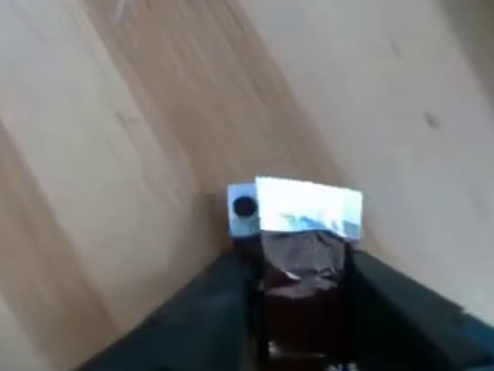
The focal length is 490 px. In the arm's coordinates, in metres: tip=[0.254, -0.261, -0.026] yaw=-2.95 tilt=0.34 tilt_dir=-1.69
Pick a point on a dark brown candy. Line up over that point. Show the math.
Dark brown candy: at (300, 295)
Going straight down, the gripper lands at: (296, 270)
Offset right in the picture ≈ -0.005 m
Offset up in the picture ≈ 0.001 m
Picture right, in the arm's axes = (cos(yaw), sin(yaw)) = (cos(-2.95), sin(-2.95)) = (-0.982, -0.190)
Picture up, in the arm's axes = (-sin(yaw), cos(yaw)) = (0.190, -0.982)
Move = offset right × picture right + offset up × picture up = -0.005 × (-0.982, -0.190) + 0.001 × (0.190, -0.982) = (0.005, 0.000) m
New position = tip + move = (0.254, -0.261) + (0.005, 0.000) = (0.259, -0.261) m
Length of the move = √(0.005² + 0.000²) = 0.005 m
Already lined up (within 0.02 m)? 0.005 < 0.02, so yes
